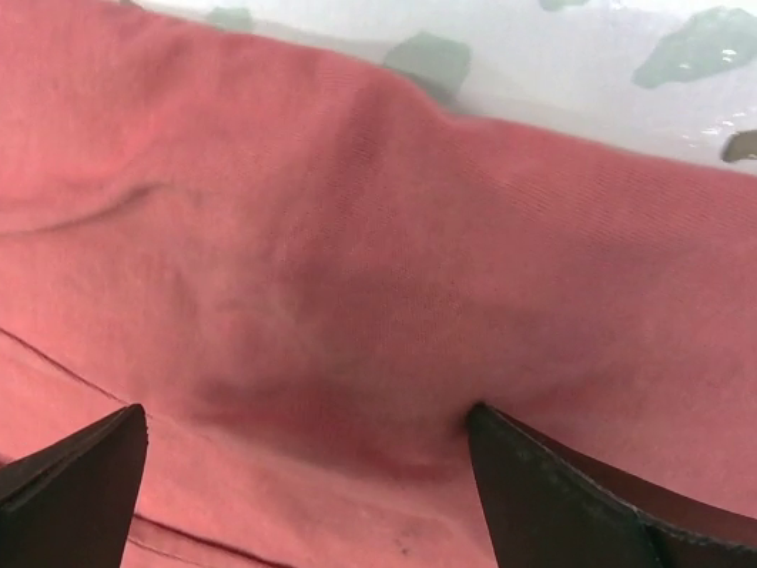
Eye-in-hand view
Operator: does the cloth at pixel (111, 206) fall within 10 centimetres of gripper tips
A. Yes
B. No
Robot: A
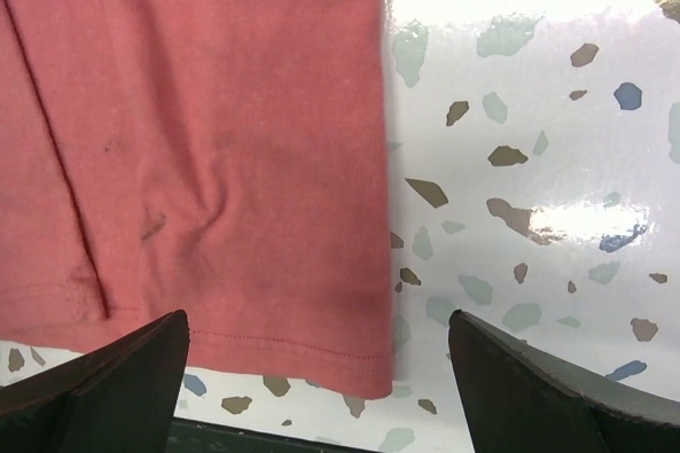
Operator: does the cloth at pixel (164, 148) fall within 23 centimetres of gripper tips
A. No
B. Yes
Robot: B
